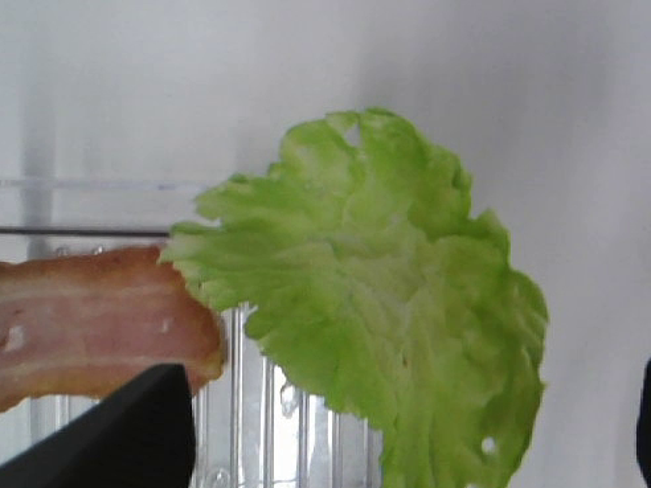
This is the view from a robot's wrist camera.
The axial distance from the jaws to the bacon at [84, 323] is 0.083 metres.
Relative to my fingers, the bacon at [84, 323] is on my left.
